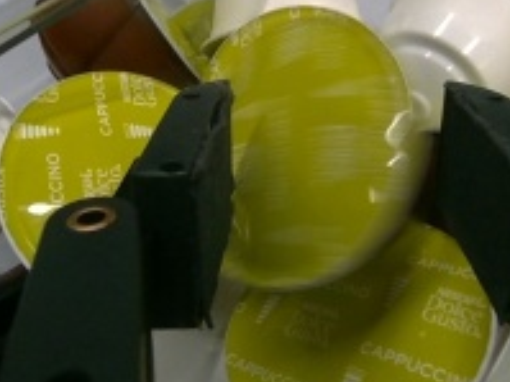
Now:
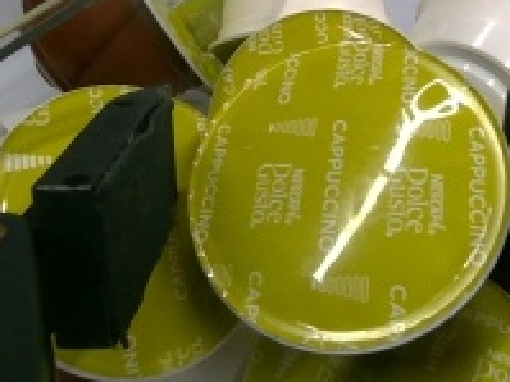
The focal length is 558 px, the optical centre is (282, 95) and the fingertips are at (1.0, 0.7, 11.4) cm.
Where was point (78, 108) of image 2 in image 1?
[83, 90]
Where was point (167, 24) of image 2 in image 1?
[163, 25]
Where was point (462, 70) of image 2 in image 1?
[425, 56]
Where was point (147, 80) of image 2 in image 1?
[146, 71]
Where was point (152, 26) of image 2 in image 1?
[148, 25]
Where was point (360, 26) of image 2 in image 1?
[329, 20]
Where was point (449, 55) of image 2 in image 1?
[413, 43]
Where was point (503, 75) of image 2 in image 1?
[460, 62]
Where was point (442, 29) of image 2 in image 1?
[407, 21]
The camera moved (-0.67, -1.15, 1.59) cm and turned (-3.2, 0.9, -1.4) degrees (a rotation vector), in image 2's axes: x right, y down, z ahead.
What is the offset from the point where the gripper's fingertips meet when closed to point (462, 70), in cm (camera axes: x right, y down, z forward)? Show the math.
Same point in image 1: (425, 56)
Lens distortion: small
With the camera's turn undone = (425, 56) rotated by (3.2, -0.9, 1.4) degrees = (418, 28)
Parallax in x = 418 - 462 = -44 px
Pixels from centre = 418 - 282 = 136 px
Depth = (focal length × move right - pixels from centre × move ahead) / parallax = (558 × (-0.67) - 136 × 1.59) / (-44) = (-373.86 - 216.24) / (-44) = -590.1 / (-44) = 13.4 cm
Right of the camera = (x - centre x) × depth / focal length = (462 - 282) × 13.4 / 558 = 4.3 cm
Down from the camera = (y - centre y) × depth / focal length = (70 - 95) × 13.4 / 558 = -0.6 cm
From the fingertips = (right, down, depth) - fingertips = (4.3, -0.6, 13.4) - (1.0, 0.7, 11.4) = (3.3, -1.3, 2.0) cm
Would the fingertips close on that exact spot? no
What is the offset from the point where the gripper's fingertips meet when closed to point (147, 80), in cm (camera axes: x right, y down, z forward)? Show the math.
Same point in image 1: (146, 71)
Lens distortion: small
With the camera's turn undone = (146, 71) rotated by (3.2, -0.9, 1.4) degrees = (137, 36)
Parallax in y = 36 - 80 = -44 px
Pixels from centre = 36 - 95 = -59 px
Depth = (focal length × move down - pixels from centre × move ahead) / parallax = (558 × (-1.15) - (-59) × 1.59) / (-44) = (-641.7 - (-93.81)) / (-44) = -547.89 / (-44) = 12.5 cm
Right of the camera = (x - centre x) × depth / focal length = (147 - 282) × 12.5 / 558 = -3.0 cm
Down from the camera = (y - centre y) × depth / focal length = (80 - 95) × 12.5 / 558 = -0.3 cm
From the fingertips = (right, down, depth) - fingertips = (-3.0, -0.3, 12.5) - (1.0, 0.7, 11.4) = (-4.0, -1.0, 1.1) cm
Would the fingertips close on that exact spot? maybe
